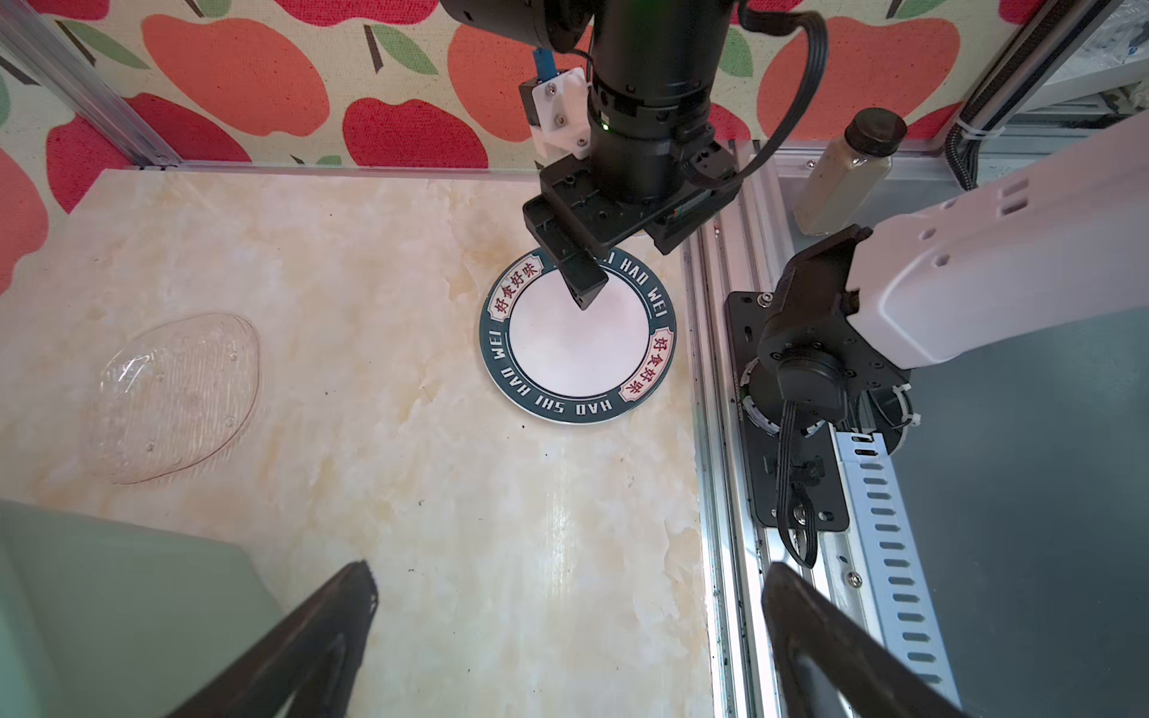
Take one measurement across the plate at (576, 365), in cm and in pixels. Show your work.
Physical size ≈ 17.9 cm
Edge pixels: (479, 336), (675, 336)
Size in pixels = 675 - 479 = 196 px
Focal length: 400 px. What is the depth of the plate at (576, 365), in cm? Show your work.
Depth = focal length · physical size / size in pixels = 400 · 17.9 / 196 = 36.5 cm
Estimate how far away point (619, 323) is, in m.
0.38
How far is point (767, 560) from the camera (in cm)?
30.2
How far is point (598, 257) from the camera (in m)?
0.22
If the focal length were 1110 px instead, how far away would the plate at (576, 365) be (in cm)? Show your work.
Depth = focal length · physical size / size in pixels = 1110 · 17.9 / 196 = 101.4 cm
